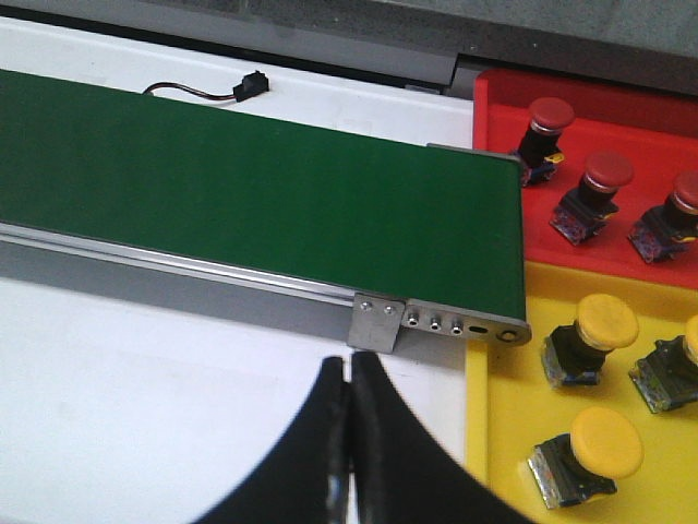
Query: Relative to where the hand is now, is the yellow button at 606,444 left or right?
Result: right
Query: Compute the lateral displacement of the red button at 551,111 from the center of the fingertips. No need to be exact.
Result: 0.17 meters right
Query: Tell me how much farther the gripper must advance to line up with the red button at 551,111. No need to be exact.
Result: about 0.38 meters
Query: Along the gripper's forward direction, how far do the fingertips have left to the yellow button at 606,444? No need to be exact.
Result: about 0.13 meters
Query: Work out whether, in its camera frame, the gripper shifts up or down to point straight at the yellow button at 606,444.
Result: down
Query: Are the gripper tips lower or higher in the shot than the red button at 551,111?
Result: lower
